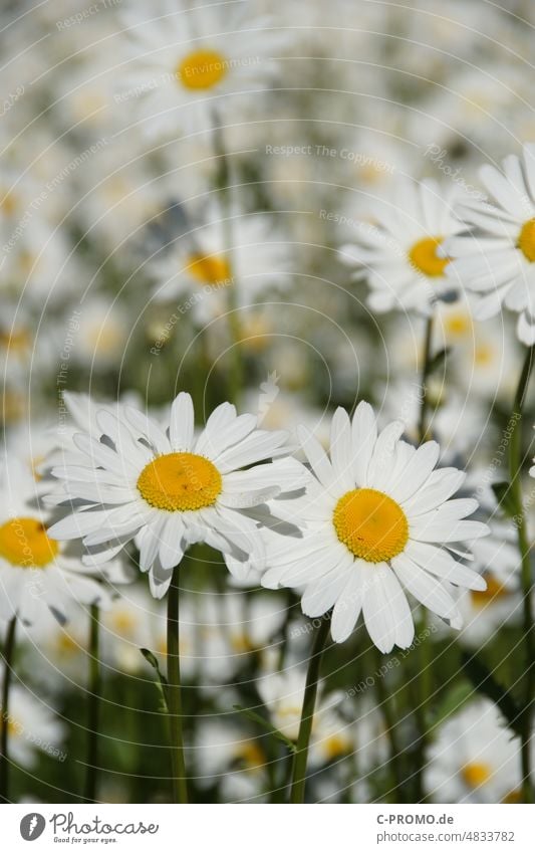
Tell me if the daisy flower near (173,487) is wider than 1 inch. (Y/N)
Y
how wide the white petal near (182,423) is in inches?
around 0.2 inches
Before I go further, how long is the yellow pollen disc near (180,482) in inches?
around 0.8 inches
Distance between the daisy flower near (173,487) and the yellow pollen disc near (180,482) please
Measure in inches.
around 0.1 inches
